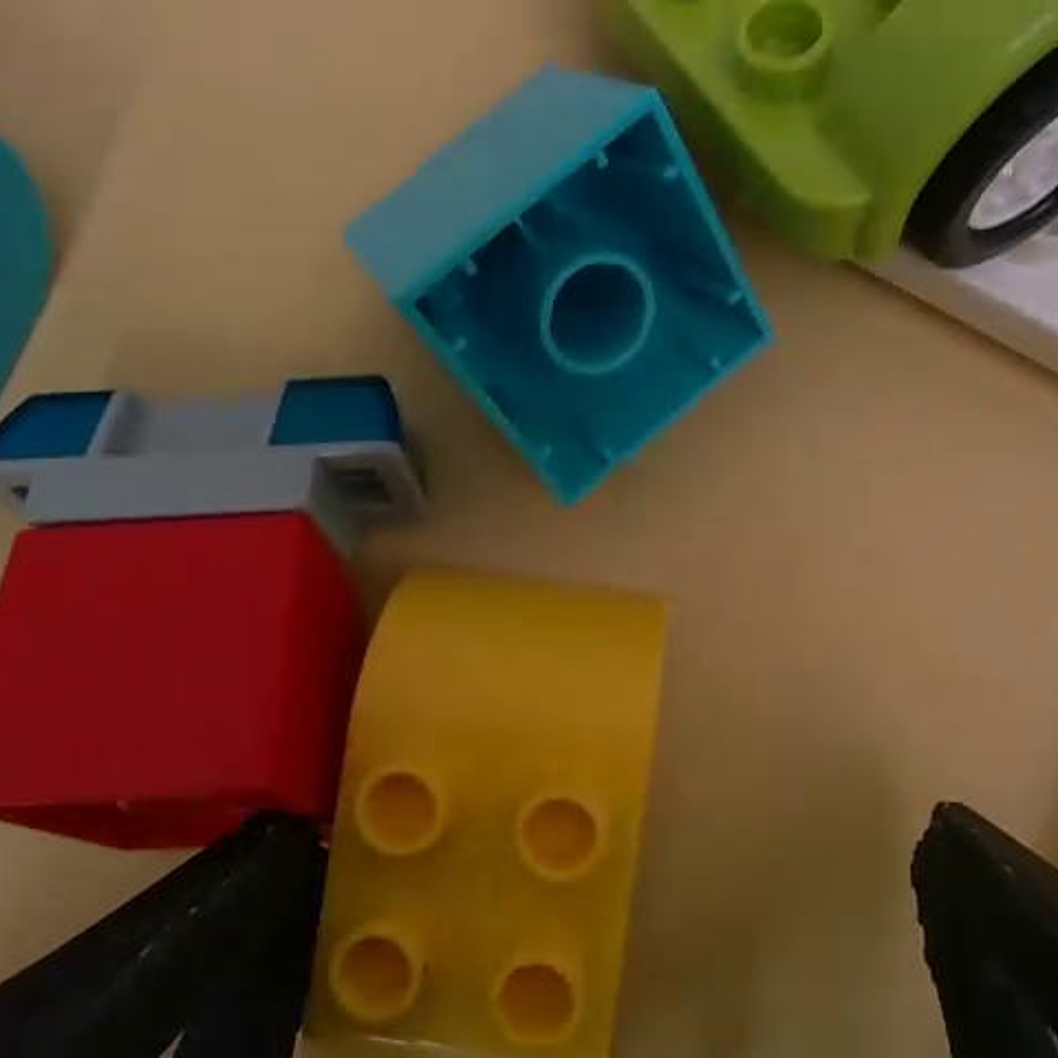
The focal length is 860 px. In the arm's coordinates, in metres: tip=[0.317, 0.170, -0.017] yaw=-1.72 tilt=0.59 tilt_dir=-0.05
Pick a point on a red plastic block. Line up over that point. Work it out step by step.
Red plastic block: pixel (164, 662)
Spot straight below the gripper: (616, 849)
Error right in the image: about -0.044 m
Error up in the image: about 0.021 m
Image right, in the arm's axes = (cos(yaw), sin(yaw)) = (cos(-1.72), sin(-1.72)) = (-0.149, -0.989)
Image up, in the arm's axes = (-sin(yaw), cos(yaw)) = (0.989, -0.149)
Move = error right * image right + error up * image up = -0.044 * (-0.149, -0.989) + 0.021 * (0.989, -0.149) = (0.027, 0.040) m
Target = tip + move = (0.317, 0.170) + (0.027, 0.040) = (0.344, 0.210) m
Length of the move = sqrt(0.027^2 + 0.040^2) = 0.048 m
Already lined up (within 0.02 m)? 0.048 >= 0.02, so no
